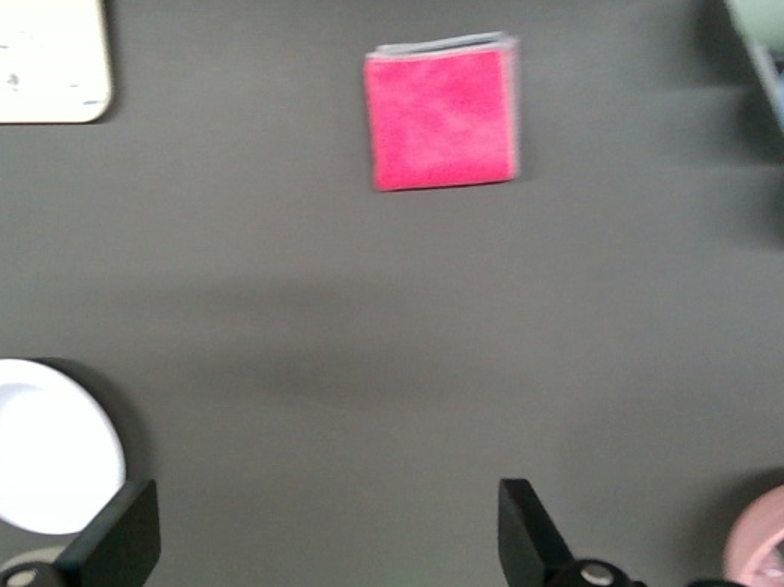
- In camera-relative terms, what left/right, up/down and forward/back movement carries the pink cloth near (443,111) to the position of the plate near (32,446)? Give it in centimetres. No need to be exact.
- 46 cm to the left; 33 cm down; 19 cm forward.
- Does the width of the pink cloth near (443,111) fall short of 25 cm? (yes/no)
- Yes.
